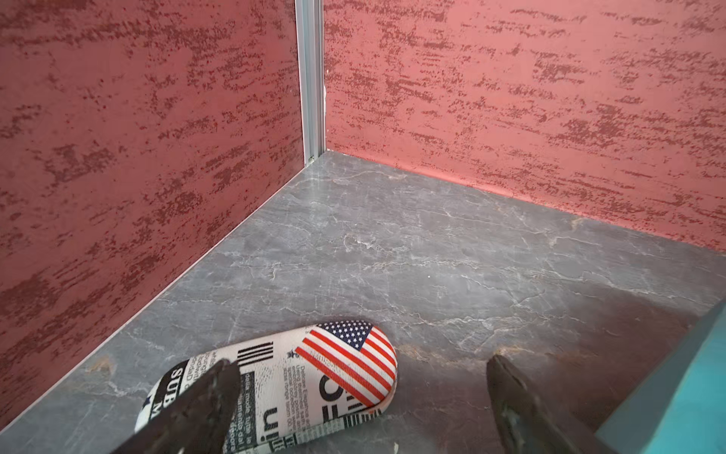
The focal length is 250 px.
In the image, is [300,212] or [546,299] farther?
[300,212]

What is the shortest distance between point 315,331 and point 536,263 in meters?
0.278

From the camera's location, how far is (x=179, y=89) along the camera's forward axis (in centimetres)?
25.6

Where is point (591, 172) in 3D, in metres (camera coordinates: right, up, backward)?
(0.349, 0.075, -0.384)

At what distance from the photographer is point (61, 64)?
177 mm

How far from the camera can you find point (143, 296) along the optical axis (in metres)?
0.279

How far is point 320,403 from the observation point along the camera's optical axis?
0.162 metres

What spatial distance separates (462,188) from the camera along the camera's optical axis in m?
0.430

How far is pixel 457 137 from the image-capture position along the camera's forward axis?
428 mm

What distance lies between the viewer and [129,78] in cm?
21.5

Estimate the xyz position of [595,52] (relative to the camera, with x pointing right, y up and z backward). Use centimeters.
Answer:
(28.9, 19.9, -31.3)

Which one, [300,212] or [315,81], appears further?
[315,81]

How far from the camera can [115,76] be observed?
0.205 meters

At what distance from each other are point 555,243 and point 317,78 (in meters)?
0.433

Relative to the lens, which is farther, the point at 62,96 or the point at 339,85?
the point at 339,85

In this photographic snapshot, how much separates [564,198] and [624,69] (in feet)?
0.576

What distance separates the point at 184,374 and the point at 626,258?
19.27 inches

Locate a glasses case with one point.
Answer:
(315,377)
